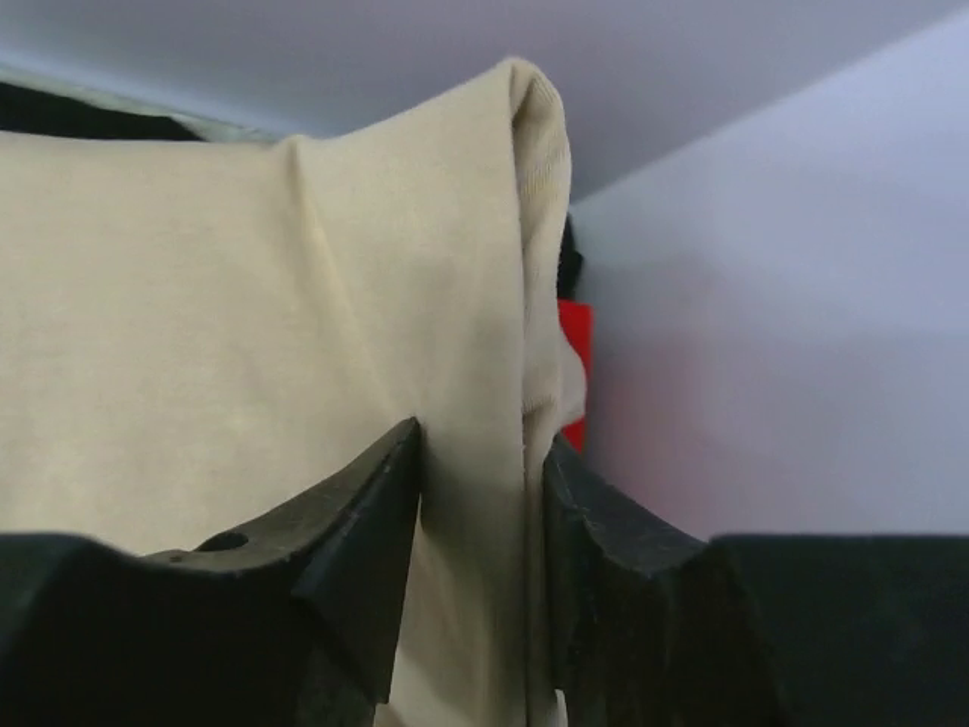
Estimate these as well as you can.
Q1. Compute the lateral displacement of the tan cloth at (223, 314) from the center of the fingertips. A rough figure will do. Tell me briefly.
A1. About 71 mm left, I think.

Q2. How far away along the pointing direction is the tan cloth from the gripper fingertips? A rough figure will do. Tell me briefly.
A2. Approx. 33 mm.

